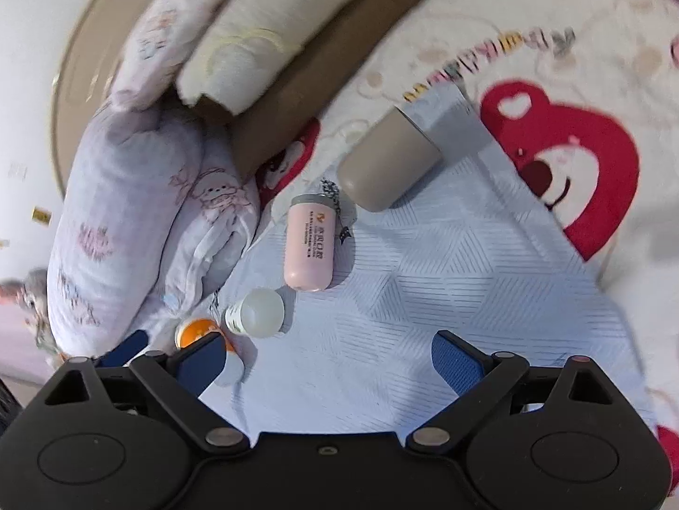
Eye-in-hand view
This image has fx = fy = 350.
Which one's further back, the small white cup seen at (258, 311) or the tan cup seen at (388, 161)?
The small white cup
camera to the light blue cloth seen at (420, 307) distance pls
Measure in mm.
338 mm
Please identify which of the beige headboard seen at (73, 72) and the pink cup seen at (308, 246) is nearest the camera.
The pink cup
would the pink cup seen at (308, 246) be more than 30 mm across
Yes
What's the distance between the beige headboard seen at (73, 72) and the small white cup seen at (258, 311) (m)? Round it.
0.89 m
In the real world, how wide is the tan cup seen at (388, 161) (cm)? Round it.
8 cm
